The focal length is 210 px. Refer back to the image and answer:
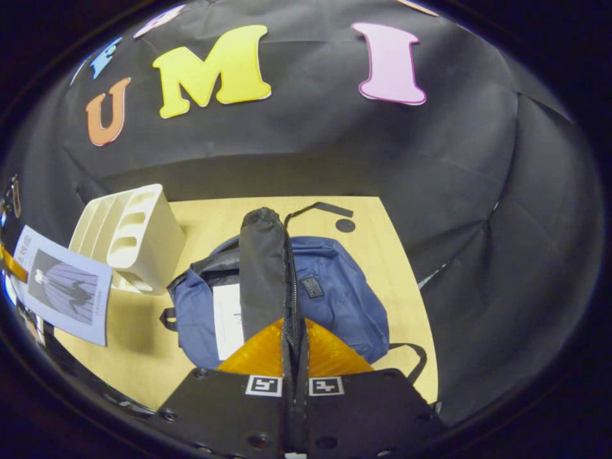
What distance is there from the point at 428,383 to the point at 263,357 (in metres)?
0.410

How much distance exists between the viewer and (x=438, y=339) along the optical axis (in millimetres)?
695

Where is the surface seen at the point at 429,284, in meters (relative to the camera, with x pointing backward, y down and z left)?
(-0.848, 0.279, -0.596)

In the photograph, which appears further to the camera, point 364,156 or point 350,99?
point 364,156

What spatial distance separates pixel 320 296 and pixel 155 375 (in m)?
0.423

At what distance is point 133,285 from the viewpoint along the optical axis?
0.401m

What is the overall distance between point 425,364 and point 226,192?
78.1 cm

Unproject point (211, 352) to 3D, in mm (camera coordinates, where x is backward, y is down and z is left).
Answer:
(-292, 251, 170)

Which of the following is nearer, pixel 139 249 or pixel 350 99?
pixel 139 249

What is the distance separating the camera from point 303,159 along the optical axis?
560mm

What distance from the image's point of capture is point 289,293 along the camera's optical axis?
5.59 inches

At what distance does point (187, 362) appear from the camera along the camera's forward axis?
0.286 metres

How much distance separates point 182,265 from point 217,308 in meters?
0.216

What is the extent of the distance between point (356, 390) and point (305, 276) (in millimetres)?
352

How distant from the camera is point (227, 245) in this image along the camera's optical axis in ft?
1.639

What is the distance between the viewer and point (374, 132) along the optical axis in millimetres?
478

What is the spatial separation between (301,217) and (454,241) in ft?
1.933

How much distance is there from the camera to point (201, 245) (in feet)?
1.761

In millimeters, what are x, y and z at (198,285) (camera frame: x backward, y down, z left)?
(-391, 132, 229)

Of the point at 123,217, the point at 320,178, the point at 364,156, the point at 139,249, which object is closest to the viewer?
the point at 139,249

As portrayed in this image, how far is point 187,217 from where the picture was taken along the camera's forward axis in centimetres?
63.5

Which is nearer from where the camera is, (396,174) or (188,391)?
(188,391)

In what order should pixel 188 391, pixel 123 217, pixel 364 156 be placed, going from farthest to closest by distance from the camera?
pixel 364 156, pixel 123 217, pixel 188 391
